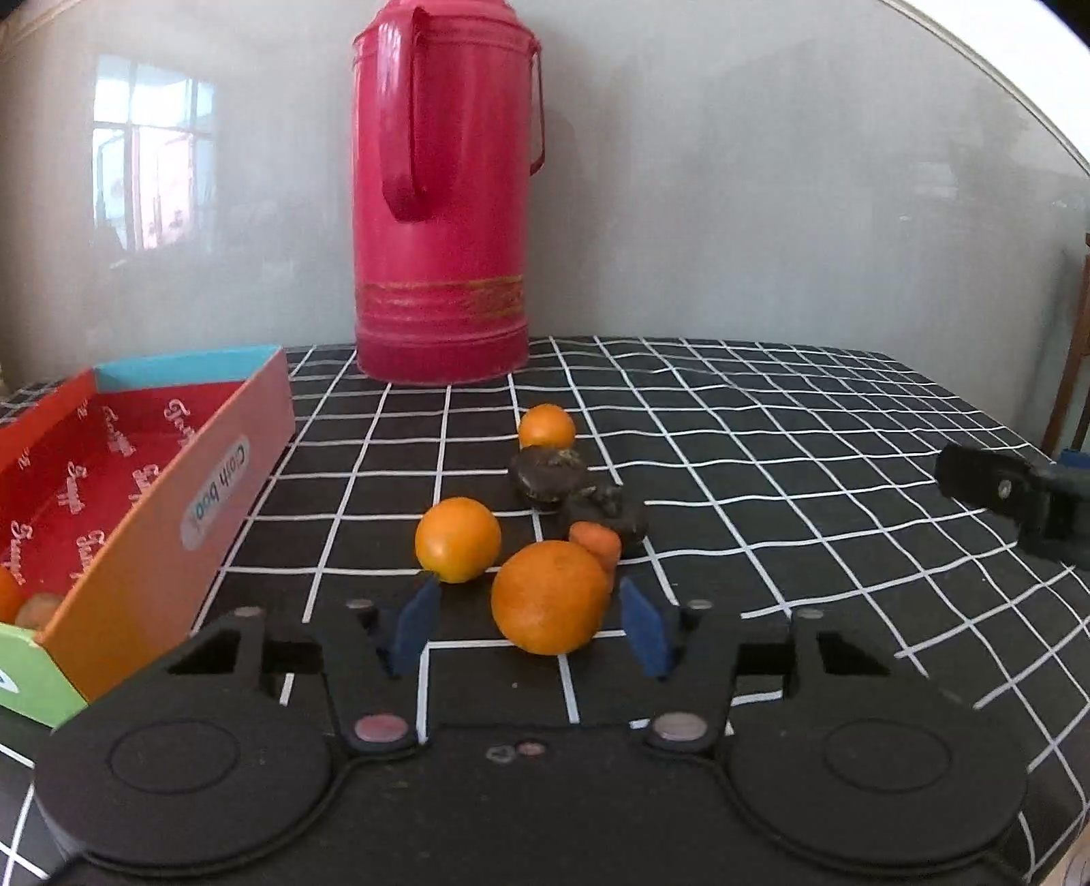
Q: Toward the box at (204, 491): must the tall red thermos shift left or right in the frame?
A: left
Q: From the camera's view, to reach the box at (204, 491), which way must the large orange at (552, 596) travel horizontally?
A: left
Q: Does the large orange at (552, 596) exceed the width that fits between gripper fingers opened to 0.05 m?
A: No
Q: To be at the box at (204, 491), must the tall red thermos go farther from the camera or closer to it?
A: closer
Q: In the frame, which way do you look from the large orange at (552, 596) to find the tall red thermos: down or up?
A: up
